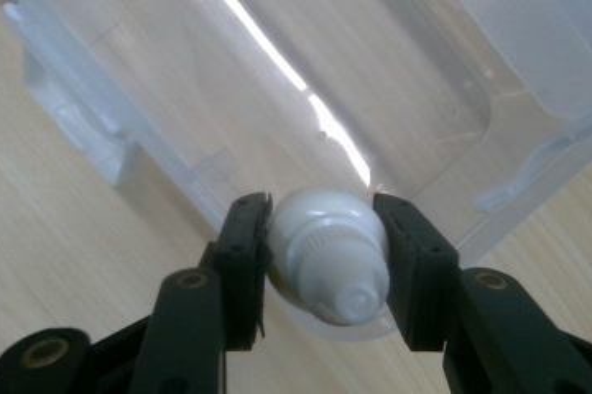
<question>Looking at the white bottle near <326, 233>, how wide is it?</question>
<answer>roughly 25 mm</answer>
<question>Estimate the distance from the camera to the white bottle near <326, 233>.</question>
<answer>roughly 77 mm</answer>
